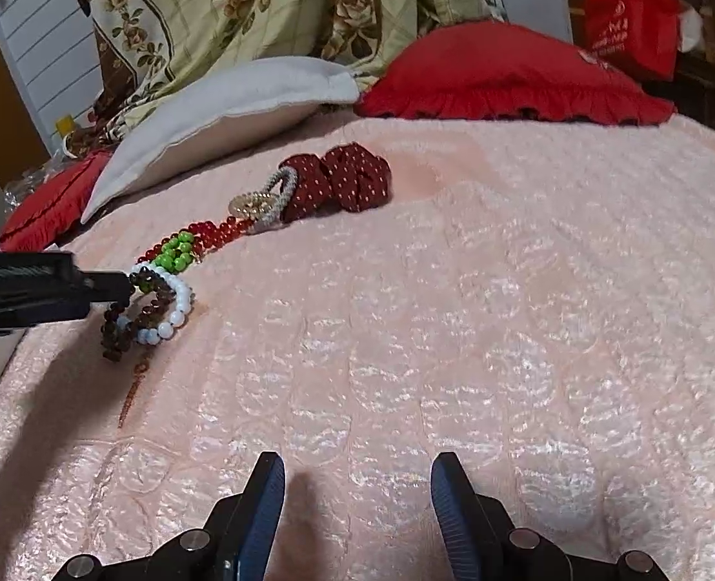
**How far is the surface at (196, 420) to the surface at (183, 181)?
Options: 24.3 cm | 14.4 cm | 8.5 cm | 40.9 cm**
40.9 cm

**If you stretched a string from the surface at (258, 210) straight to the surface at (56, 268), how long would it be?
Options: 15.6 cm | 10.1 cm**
15.6 cm

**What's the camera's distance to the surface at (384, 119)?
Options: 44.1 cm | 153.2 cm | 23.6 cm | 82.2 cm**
44.1 cm

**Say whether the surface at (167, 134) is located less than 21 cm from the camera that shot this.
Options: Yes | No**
No

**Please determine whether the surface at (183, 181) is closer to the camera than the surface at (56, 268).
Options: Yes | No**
No

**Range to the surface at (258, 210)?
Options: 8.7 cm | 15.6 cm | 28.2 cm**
28.2 cm

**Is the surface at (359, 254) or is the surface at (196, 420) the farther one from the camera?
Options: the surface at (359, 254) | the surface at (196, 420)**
the surface at (359, 254)

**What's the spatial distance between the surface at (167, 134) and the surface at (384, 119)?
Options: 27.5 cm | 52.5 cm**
27.5 cm

